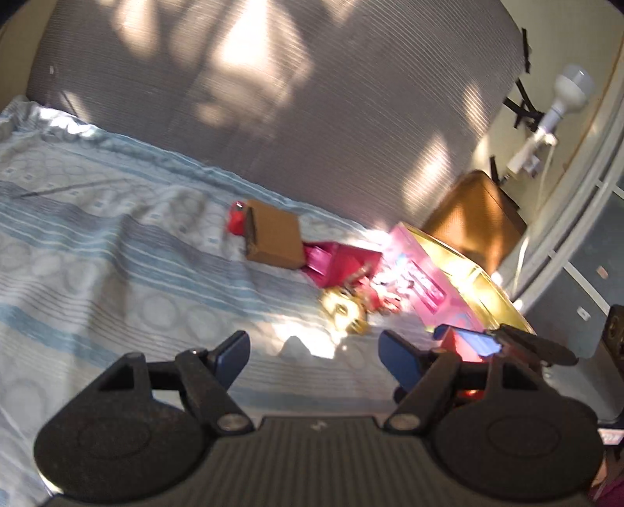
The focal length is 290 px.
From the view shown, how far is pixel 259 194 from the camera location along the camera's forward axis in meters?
0.419

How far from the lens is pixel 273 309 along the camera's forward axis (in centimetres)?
25.2

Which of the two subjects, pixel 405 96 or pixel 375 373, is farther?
pixel 405 96

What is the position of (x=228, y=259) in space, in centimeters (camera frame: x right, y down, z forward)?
(-8.8, -0.7, 27.3)

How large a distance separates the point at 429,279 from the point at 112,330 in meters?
0.403

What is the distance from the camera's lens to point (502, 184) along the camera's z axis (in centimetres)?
55.8

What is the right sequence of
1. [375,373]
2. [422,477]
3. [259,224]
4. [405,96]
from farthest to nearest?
1. [405,96]
2. [259,224]
3. [375,373]
4. [422,477]

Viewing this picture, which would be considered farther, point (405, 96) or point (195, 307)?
point (405, 96)

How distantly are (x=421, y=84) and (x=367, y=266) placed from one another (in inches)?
12.57

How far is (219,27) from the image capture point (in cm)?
26.8

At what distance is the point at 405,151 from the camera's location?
1.509ft

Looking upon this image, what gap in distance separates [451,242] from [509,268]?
303mm

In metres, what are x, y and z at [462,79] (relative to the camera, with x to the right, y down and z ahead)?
(0.254, -0.330, 0.386)

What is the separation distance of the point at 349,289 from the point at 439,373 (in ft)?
0.803

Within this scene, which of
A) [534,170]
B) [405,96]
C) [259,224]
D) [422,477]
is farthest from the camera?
[534,170]

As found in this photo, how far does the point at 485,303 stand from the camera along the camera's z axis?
0.622 meters

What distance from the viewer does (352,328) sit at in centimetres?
27.4

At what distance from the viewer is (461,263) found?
64.4cm

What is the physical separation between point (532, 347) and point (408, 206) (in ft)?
1.353

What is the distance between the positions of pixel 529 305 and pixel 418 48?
69.5 centimetres

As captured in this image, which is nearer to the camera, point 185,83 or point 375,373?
point 375,373

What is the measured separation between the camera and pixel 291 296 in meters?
0.284

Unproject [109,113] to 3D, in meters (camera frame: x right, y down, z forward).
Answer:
(-0.303, -0.221, 0.293)
